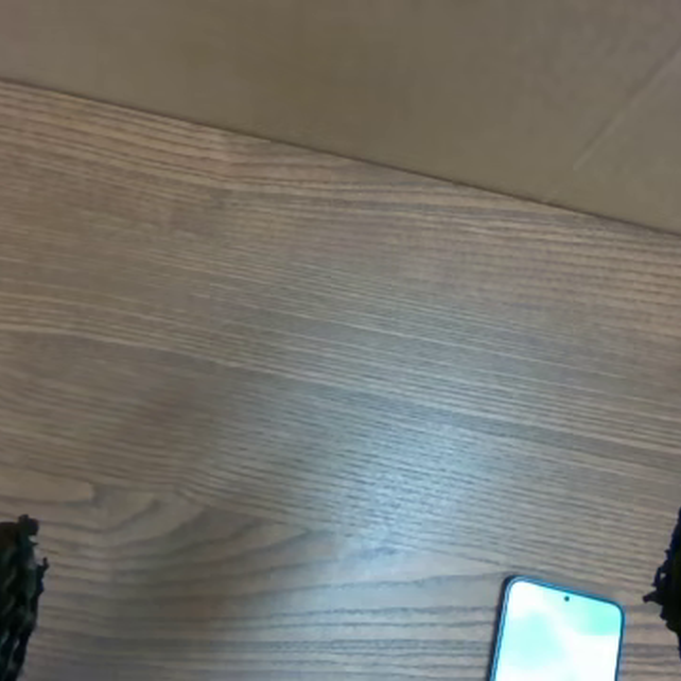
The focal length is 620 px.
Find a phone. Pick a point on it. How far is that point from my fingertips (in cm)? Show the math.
Where the fingertips would meet: pixel (326, 559), depth ≈ 9.5 cm
Phone: pixel (560, 630), depth ≈ 37.1 cm
Ahead = object depth - fingertip depth = 37.1 - 9.5 = 27.6 cm
Right of the fingertips ≈ 13.9 cm
Down from the fingertips ≈ 14.2 cm
Distance = √(ahead² + right² + down²) = √(27.6² + 13.9² + 14.2²) = 34.0 cm
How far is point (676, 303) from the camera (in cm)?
43.9
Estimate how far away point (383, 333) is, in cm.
41.3
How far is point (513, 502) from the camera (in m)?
0.394
